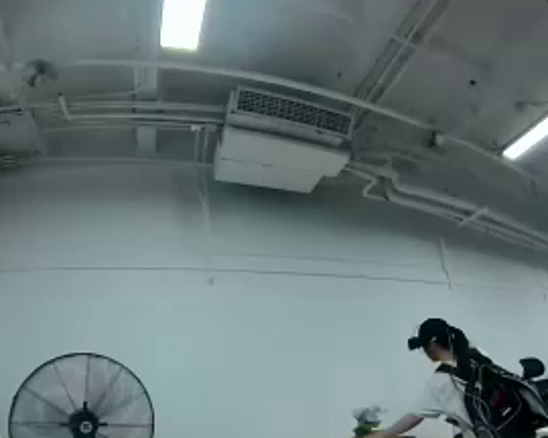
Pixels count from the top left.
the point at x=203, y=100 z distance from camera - 254.7 centimetres
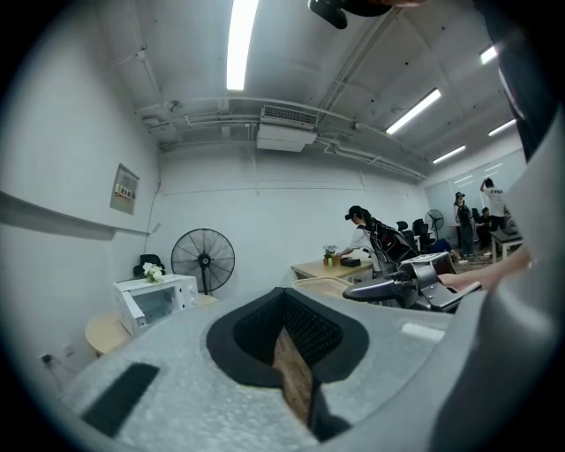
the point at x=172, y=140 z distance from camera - 174.4 centimetres
